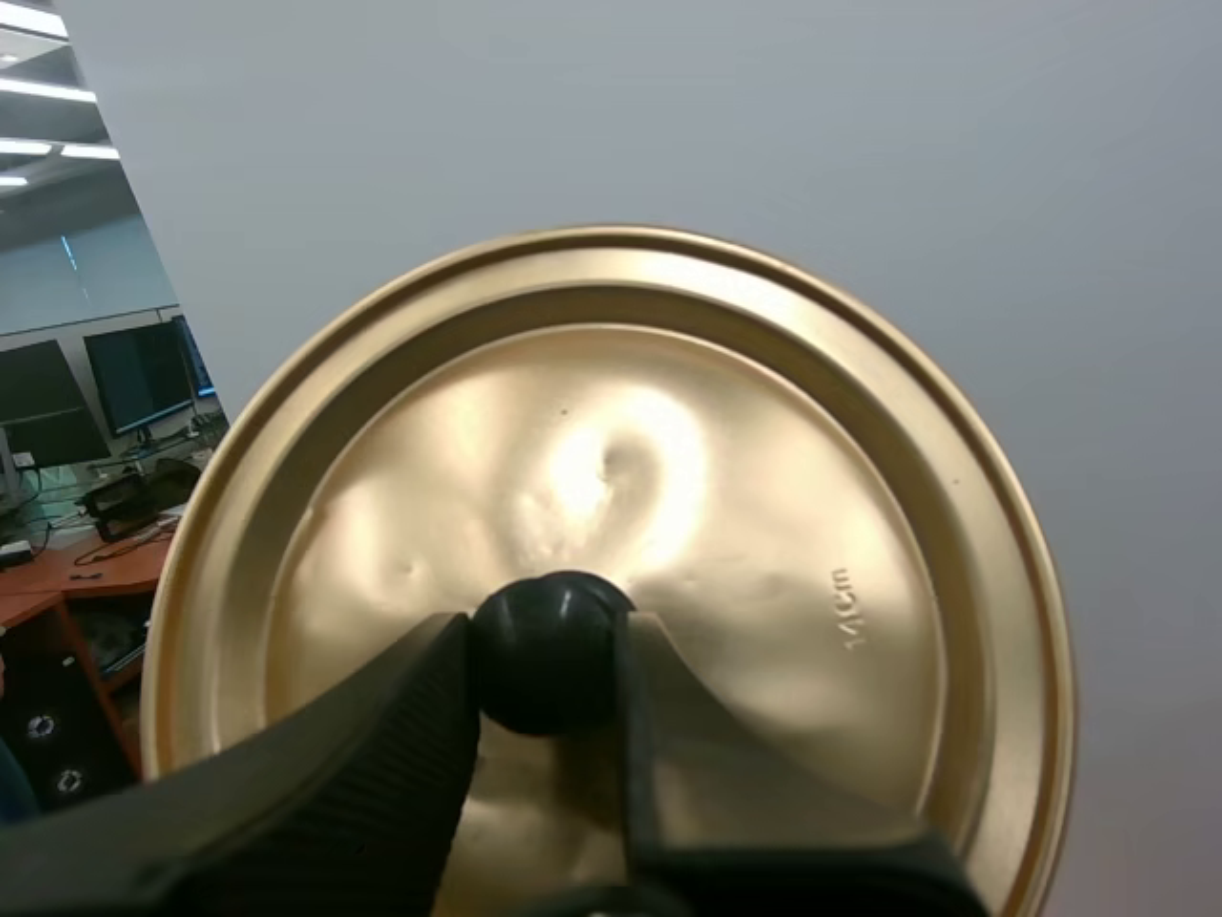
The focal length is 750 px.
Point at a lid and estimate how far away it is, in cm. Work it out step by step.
Location: (659, 411)
Edge pixels: (209, 468), (1060, 608)
Size in the image = sqrt((1060 - 209)**2 + (608 - 468)**2) = 862 px
Actual size ~ 15.8 cm
Depth = focal length * actual size / size in the image = 750 * 15.8 / 862 = 13.7 cm
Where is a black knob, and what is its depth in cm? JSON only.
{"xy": [541, 631], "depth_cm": 12.1}
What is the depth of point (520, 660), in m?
0.120
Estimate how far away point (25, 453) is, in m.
2.310
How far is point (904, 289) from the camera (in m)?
0.406
